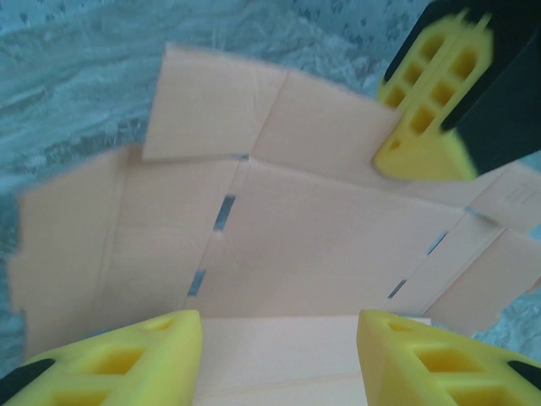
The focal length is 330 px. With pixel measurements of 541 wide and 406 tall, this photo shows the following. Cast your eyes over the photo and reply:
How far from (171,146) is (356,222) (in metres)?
0.105

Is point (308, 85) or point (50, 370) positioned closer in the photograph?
point (50, 370)

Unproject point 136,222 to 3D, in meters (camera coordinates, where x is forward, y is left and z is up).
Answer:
(0.121, 0.051, -0.007)

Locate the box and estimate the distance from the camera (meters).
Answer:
(321,245), 0.175 meters

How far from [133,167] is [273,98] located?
5.2cm

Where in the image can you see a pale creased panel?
[279, 355]

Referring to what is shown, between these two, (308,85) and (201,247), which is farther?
(201,247)

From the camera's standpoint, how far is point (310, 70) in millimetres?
488

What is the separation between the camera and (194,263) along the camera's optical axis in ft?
0.489

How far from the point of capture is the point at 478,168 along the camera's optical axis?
0.134m

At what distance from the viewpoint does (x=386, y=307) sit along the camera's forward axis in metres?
0.243

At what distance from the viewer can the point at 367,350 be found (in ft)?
0.276

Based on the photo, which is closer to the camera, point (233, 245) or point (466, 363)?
point (466, 363)

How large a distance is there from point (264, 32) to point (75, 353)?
55.2cm

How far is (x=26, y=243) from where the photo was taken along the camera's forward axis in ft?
0.318

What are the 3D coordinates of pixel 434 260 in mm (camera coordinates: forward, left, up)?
(220, -107, -38)

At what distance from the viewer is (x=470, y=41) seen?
0.385ft

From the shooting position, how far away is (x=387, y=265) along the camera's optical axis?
0.206 meters

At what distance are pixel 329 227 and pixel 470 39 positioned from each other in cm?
9.6
